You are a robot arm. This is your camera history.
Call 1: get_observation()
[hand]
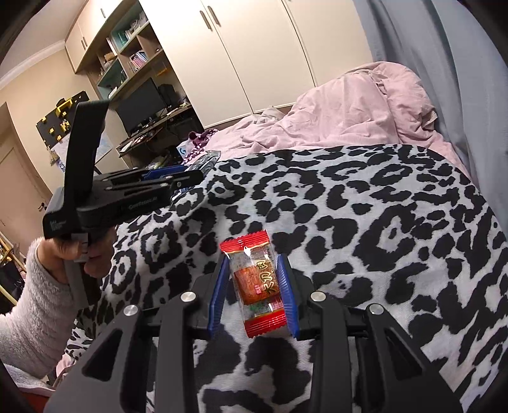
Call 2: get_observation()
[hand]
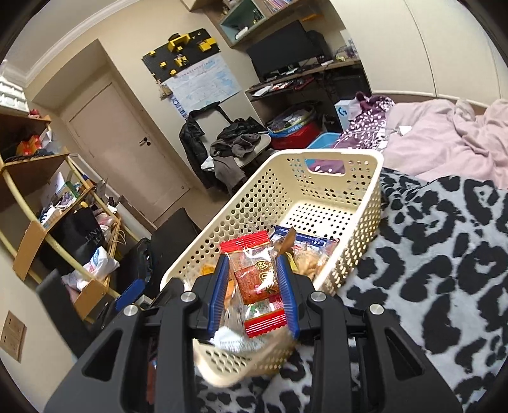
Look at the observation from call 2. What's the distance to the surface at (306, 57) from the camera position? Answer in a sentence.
I'd say 1.222 m.
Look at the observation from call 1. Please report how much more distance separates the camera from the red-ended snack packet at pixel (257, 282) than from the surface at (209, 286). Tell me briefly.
About 0.030 m.
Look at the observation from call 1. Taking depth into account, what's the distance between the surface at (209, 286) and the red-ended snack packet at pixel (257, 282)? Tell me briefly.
0.039 m or so.
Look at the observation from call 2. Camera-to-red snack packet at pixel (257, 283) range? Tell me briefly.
Maybe 0.116 m.
